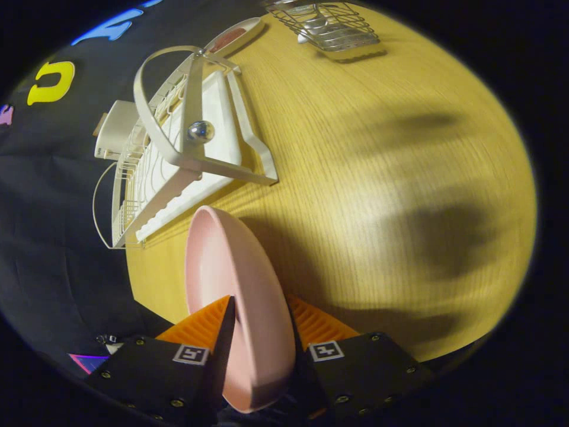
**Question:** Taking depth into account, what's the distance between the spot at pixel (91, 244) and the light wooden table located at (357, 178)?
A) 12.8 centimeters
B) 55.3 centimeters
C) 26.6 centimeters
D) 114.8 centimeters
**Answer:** D

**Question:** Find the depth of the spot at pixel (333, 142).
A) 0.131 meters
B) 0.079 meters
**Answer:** A

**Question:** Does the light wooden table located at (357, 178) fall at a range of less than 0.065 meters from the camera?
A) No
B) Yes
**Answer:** A

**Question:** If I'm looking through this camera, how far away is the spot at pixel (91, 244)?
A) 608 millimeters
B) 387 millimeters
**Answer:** A

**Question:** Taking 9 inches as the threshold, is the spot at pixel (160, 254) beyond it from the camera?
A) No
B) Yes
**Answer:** B

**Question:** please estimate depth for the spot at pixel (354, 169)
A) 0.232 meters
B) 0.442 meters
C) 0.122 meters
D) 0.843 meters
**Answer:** C

